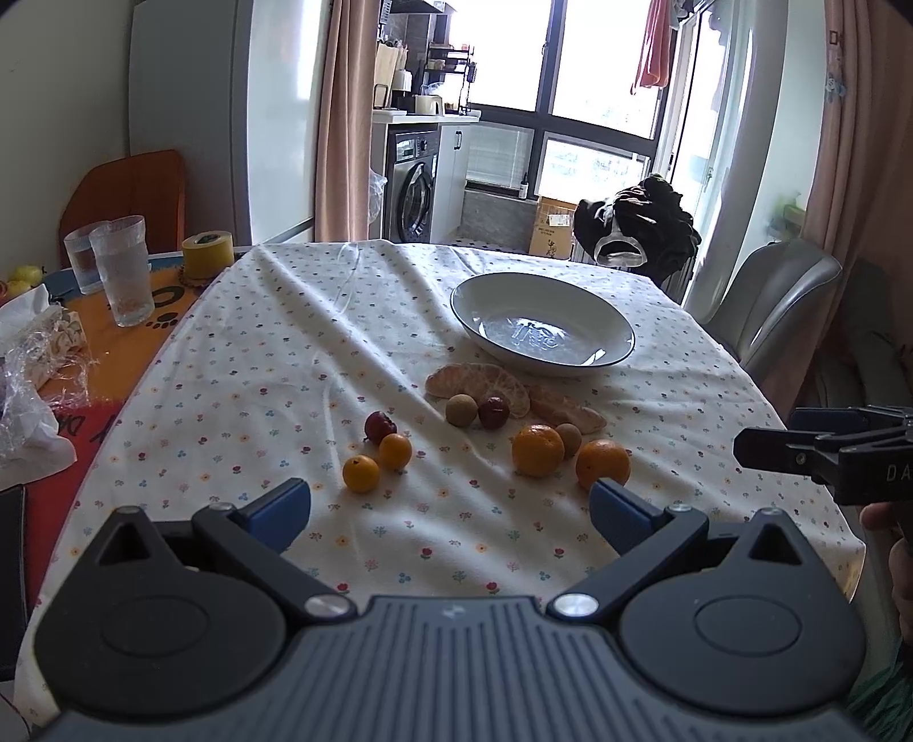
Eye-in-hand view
Query: What would you say the width of the orange at <537, 452> is?
Result: approx. 39 mm
Query: Which is at less depth: the orange at <537, 452> or the white plate?
Result: the orange
Query: Quick check: how far is the yellow tape roll at <207, 253> from the orange at <537, 452>?
Result: approx. 522 mm
Query: Could you estimate how far the yellow tape roll is from the camera?
Result: approx. 517 mm
